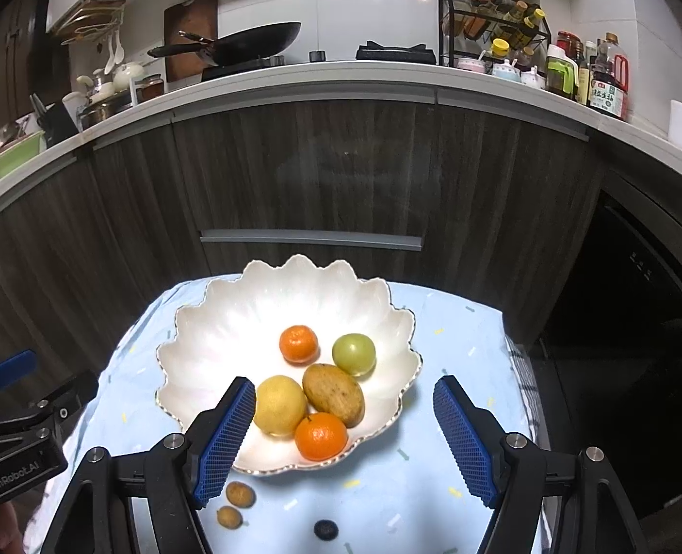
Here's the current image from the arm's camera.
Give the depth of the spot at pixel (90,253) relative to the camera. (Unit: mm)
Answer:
I'd estimate 698 mm.
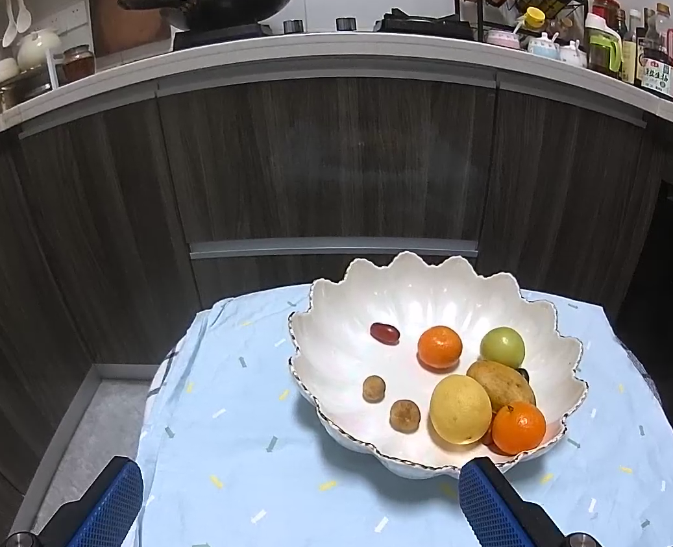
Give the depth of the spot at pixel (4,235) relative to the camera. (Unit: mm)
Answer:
I'd estimate 620 mm.
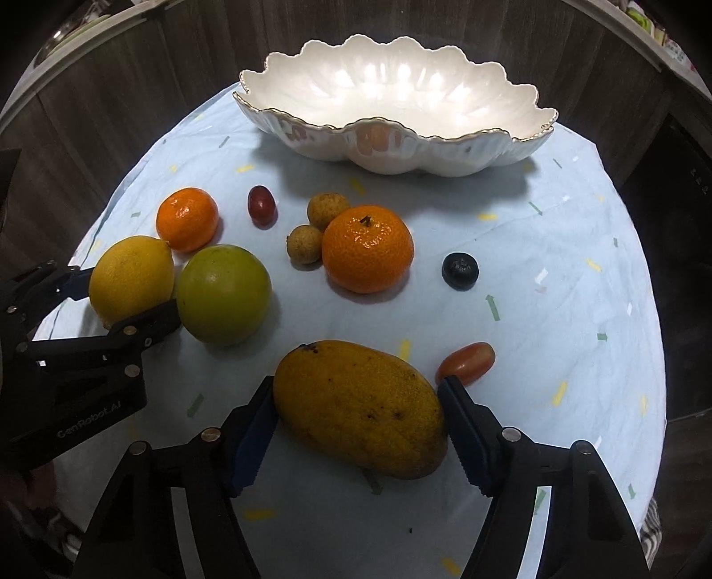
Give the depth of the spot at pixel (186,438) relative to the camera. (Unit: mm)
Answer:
I'd estimate 111 mm.
